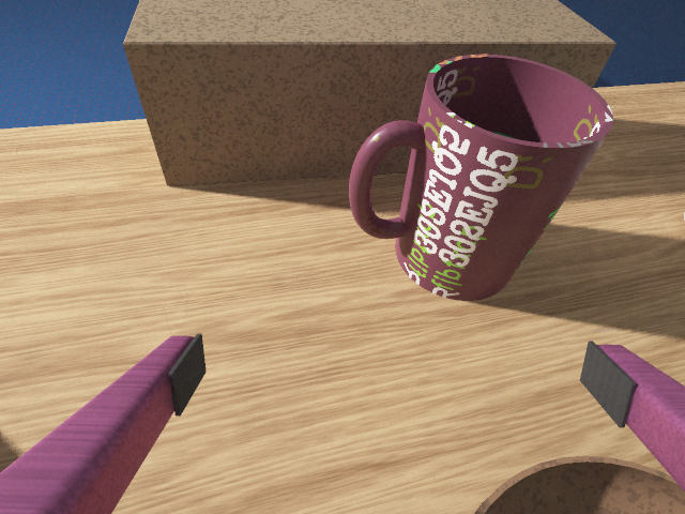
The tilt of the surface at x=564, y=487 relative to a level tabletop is 52 deg.
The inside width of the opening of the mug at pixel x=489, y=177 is 7 centimeters.
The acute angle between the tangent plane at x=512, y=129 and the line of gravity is 1 deg.
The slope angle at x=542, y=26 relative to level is 0 deg.
